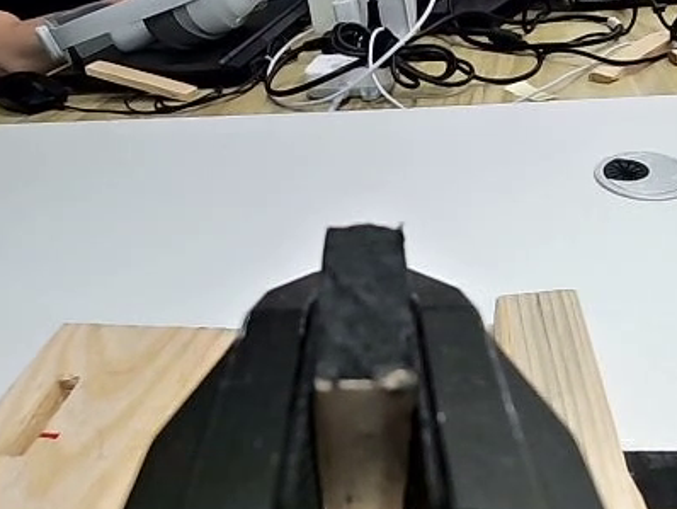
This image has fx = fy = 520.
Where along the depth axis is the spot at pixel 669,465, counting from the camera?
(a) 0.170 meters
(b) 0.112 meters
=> a
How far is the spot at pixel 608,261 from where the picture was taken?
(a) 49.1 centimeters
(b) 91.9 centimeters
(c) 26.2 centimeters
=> c
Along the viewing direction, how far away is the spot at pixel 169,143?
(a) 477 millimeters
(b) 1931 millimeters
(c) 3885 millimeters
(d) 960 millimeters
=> a
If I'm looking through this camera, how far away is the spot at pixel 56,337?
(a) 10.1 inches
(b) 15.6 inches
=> a
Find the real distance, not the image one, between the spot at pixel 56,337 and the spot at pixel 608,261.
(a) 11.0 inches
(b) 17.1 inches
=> a
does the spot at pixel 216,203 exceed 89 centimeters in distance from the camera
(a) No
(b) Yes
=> a
